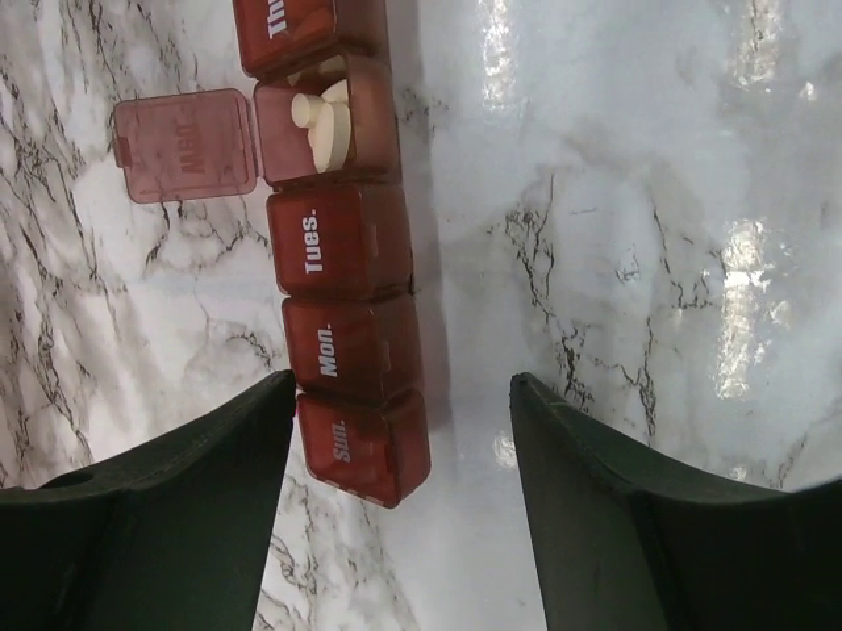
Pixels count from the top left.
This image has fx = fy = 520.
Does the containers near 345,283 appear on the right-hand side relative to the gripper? no
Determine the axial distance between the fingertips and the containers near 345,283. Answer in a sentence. Depth-wise, along the approach, the containers near 345,283 lies in front of the fingers by 1.0 centimeters.
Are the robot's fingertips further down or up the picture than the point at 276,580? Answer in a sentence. The robot's fingertips are further up in the picture.
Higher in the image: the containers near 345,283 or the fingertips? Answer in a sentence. In the image, the containers near 345,283 appears higher than the fingertips.
